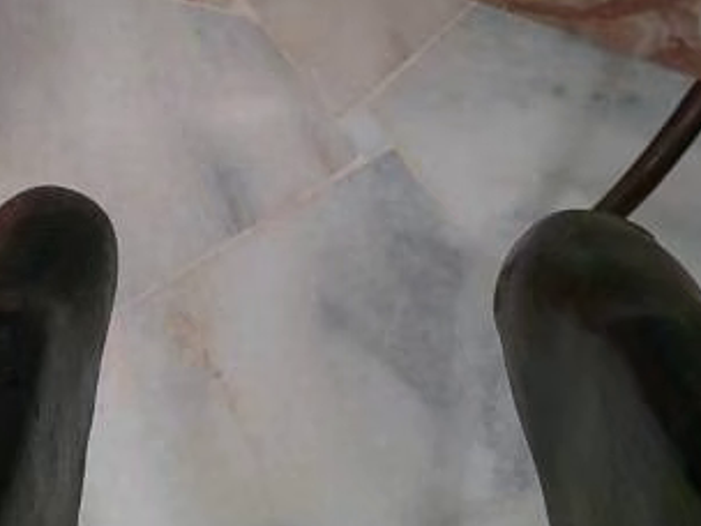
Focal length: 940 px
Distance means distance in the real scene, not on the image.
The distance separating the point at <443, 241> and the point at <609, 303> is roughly 63.9 centimetres.
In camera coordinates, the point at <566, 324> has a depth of 9.1 centimetres.
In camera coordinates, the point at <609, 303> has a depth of 8.5 centimetres.
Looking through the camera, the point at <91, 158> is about 69.2 centimetres away.
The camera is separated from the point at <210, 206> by 69.9 centimetres.
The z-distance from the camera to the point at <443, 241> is 72.2 centimetres.
